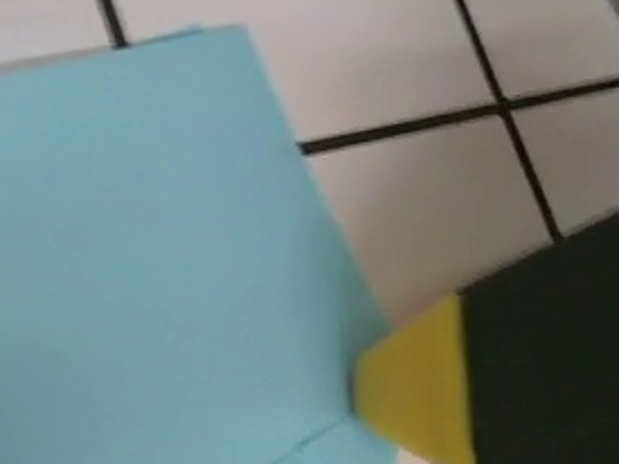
From the viewpoint of this photo, the point at (309,309) is 20.4 cm away.
The point at (196,264) lies at roughly 19.5 cm from the camera.
The camera depth at the point at (530,136) is 25.0 cm.
The actual distance between the point at (383,170) and the point at (309,309) is close to 4.3 cm.
